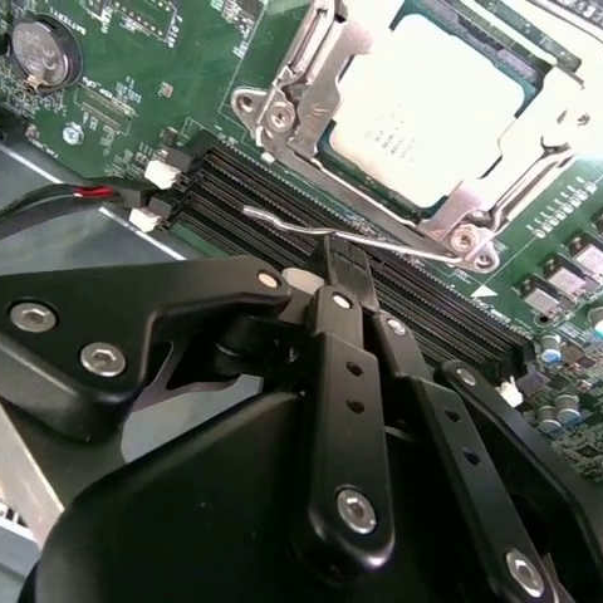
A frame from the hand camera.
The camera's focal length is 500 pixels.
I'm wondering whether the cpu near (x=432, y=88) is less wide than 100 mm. yes
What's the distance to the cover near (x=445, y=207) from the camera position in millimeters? approx. 152 mm
